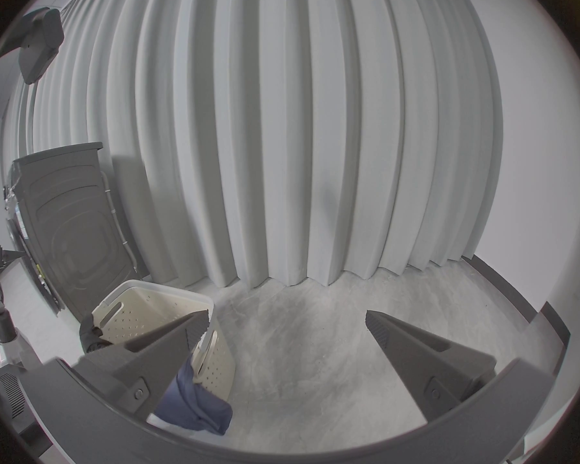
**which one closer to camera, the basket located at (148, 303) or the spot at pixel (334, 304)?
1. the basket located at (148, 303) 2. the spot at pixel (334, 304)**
1

